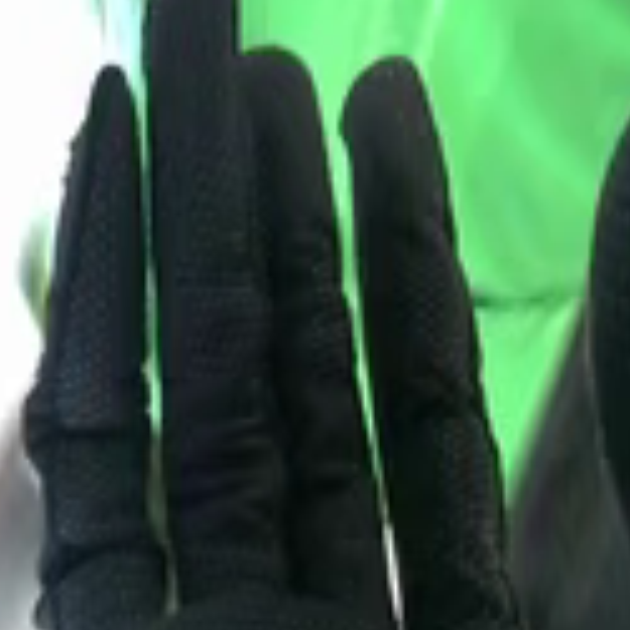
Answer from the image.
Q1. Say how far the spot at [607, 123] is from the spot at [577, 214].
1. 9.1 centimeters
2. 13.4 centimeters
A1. 2

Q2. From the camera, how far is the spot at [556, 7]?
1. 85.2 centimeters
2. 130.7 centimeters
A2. 2

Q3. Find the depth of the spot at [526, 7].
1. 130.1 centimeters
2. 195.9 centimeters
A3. 1

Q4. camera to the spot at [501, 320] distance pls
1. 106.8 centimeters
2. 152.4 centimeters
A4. 2

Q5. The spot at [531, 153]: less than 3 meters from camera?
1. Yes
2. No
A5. 1

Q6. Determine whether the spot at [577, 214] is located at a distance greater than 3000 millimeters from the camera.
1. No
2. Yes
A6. 1

